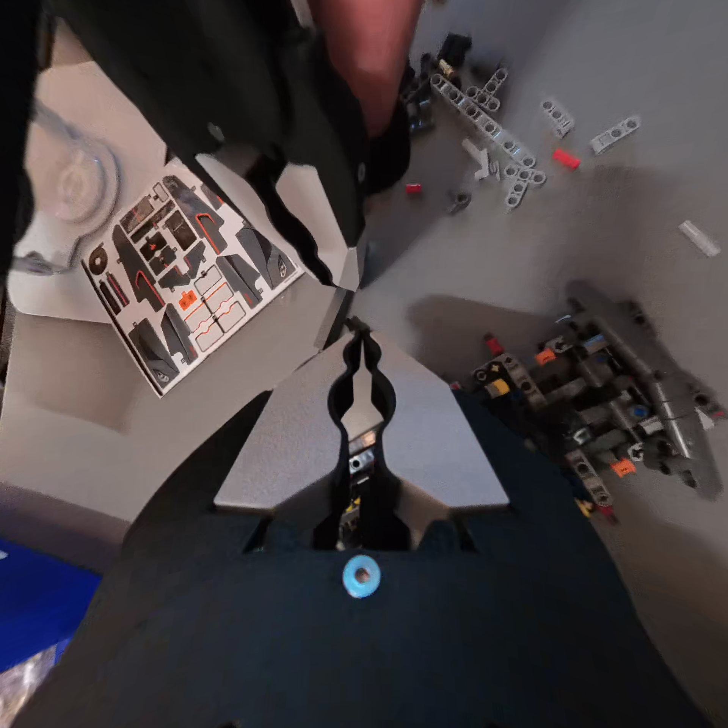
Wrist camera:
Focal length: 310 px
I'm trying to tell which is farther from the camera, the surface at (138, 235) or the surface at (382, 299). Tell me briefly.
The surface at (138, 235) is further away.
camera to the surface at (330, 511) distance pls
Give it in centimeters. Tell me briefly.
About 7.4 centimetres from the camera.
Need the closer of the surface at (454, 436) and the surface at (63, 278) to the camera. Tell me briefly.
It looks like the surface at (454, 436) is nearer.
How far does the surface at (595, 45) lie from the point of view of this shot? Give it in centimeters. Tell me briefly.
Around 17.8 centimetres.
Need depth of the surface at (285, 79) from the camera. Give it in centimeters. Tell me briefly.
Close to 8.0 centimetres.
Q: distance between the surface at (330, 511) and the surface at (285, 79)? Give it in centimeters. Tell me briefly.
Straight line: 11.1 centimetres.
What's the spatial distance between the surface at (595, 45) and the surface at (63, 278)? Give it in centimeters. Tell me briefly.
Around 43.0 centimetres.
